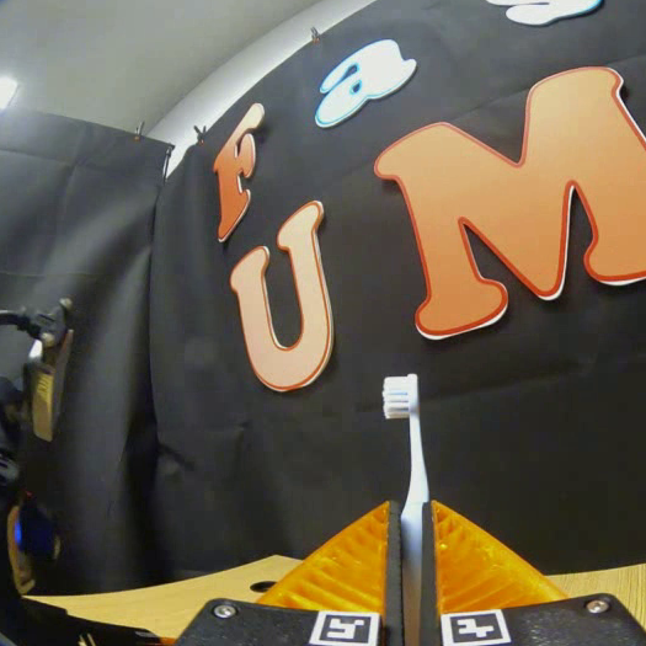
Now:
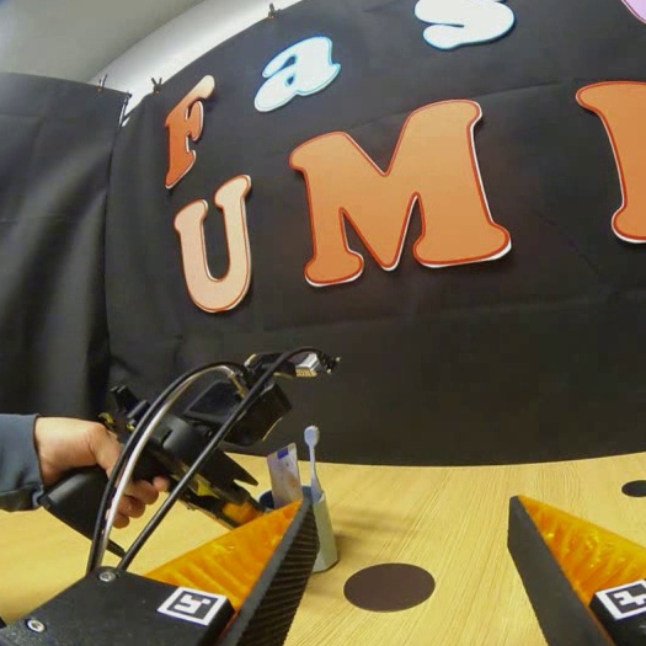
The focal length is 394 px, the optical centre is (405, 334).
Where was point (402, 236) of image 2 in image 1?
[564, 246]
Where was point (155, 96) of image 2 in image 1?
[200, 146]
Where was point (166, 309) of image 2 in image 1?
[226, 390]
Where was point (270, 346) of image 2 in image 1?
[367, 432]
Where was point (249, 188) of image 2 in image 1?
[321, 217]
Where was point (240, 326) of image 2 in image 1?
[323, 408]
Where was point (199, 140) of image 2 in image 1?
[253, 177]
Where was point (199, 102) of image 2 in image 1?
[249, 135]
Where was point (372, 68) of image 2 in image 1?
[457, 55]
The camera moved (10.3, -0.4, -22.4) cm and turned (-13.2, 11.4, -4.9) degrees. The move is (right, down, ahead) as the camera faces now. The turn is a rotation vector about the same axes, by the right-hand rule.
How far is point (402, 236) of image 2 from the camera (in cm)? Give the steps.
In image 1: (564, 246)
Lens distortion: too large to triangulate
Estimated depth ~ 58.2 cm
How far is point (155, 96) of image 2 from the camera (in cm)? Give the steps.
In image 1: (200, 146)
Lens distortion: too large to triangulate
Estimated depth ~ 85.9 cm
